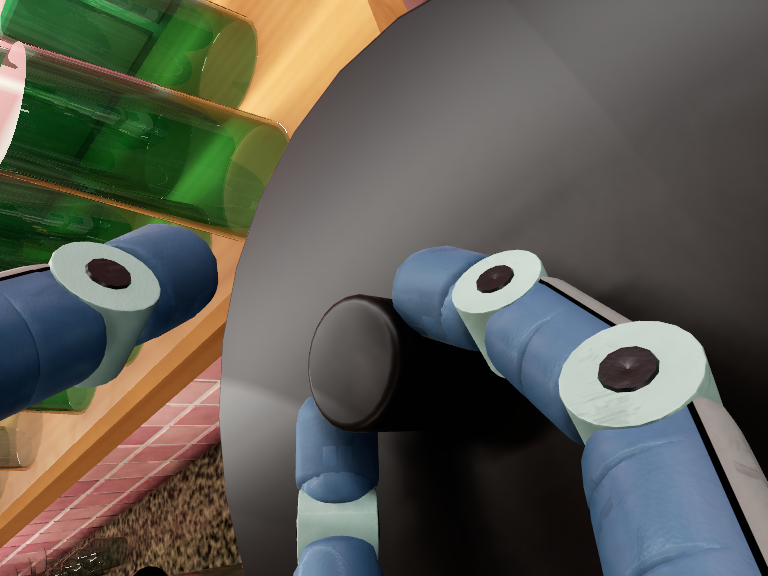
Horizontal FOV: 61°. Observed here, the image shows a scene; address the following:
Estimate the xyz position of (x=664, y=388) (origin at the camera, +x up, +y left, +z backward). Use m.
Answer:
(-0.011, -0.032, -0.075)

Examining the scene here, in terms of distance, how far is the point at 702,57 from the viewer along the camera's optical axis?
115 mm

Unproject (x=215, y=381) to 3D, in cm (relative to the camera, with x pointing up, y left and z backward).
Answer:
(-16.0, 28.8, -111.6)

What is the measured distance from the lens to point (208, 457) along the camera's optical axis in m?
1.40

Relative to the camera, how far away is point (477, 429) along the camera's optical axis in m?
0.14

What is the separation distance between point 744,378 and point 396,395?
5.8 cm

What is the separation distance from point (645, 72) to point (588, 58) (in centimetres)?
1.3

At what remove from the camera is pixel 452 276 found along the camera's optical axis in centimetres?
11.6

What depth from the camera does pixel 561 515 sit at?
12.3 centimetres

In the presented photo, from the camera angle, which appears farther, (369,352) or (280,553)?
(280,553)

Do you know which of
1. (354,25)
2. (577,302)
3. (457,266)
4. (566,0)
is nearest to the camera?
(577,302)

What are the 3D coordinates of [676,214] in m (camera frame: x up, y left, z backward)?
(0.013, -0.052, -0.115)

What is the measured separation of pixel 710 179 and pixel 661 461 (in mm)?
64

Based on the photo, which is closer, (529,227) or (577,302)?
(577,302)

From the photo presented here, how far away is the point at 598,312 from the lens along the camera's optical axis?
0.300ft

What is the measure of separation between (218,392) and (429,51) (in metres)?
1.06

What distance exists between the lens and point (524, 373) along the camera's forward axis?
9.4cm

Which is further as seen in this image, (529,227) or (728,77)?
(529,227)

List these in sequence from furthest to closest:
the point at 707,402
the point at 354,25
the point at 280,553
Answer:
the point at 354,25 > the point at 280,553 > the point at 707,402

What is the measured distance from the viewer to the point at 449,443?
144 mm

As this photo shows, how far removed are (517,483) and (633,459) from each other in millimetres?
66

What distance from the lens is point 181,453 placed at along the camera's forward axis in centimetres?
139.4

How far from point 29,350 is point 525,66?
0.11 metres
